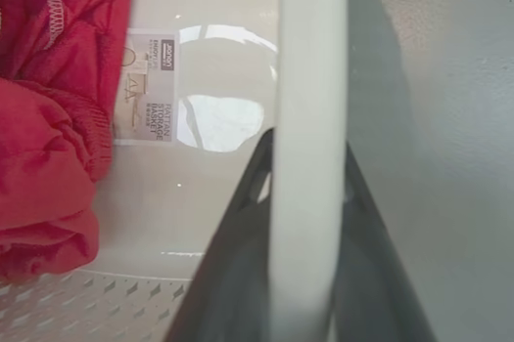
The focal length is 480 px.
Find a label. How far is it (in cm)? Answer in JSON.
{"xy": [143, 119], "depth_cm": 25.1}
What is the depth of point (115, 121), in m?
0.250
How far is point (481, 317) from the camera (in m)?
0.220
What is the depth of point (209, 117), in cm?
24.3
